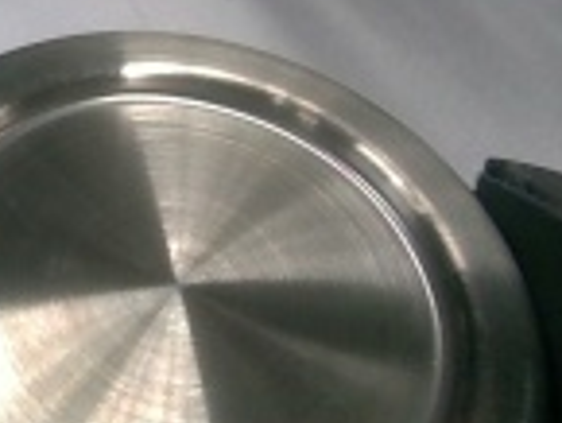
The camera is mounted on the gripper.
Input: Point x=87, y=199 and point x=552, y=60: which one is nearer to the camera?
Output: Point x=87, y=199
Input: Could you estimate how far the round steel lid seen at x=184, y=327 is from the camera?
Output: Roughly 0.076 metres
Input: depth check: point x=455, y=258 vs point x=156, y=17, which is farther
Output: Point x=156, y=17
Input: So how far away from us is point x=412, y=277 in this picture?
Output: Roughly 0.085 metres
